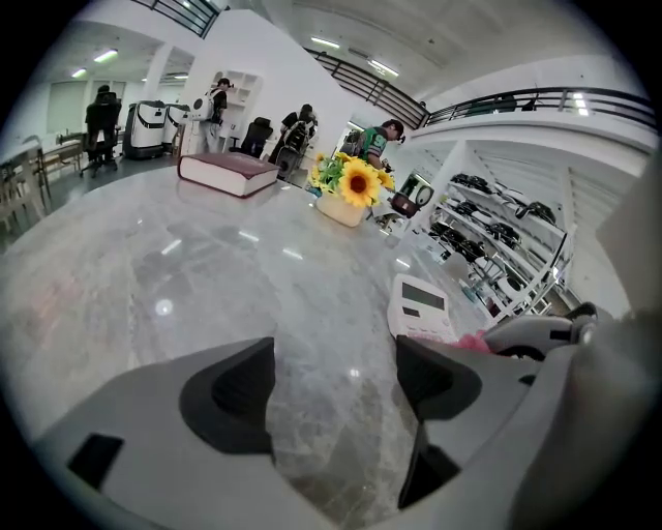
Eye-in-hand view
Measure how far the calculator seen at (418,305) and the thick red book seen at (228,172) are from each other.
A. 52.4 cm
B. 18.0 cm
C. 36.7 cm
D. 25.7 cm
C

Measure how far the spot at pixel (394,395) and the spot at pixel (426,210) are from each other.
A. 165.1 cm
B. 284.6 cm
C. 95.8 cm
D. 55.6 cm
B

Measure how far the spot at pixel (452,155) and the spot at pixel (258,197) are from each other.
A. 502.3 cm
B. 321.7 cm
B

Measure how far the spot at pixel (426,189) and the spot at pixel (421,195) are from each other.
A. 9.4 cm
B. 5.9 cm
A

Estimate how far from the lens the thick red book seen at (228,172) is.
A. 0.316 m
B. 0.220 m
B

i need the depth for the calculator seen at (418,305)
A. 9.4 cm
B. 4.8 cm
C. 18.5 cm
C

